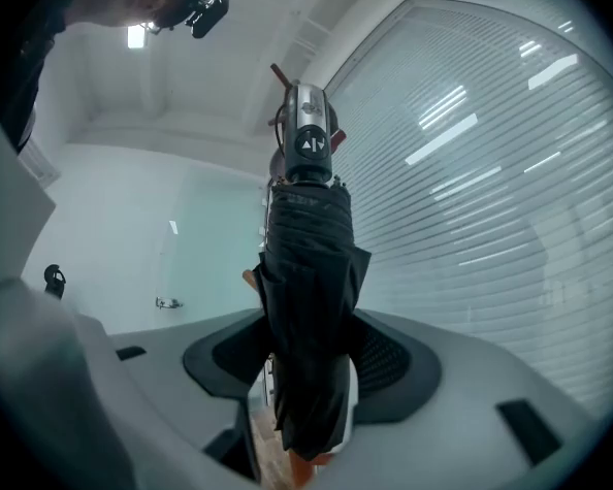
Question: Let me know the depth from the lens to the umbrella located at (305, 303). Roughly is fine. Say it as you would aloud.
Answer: eight centimetres

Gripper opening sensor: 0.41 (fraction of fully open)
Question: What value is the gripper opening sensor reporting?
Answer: 0.41 of fully open

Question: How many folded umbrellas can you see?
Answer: There is one folded umbrella.

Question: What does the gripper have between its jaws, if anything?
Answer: The gripper is holding a folded black umbrella.

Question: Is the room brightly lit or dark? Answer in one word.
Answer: Bright

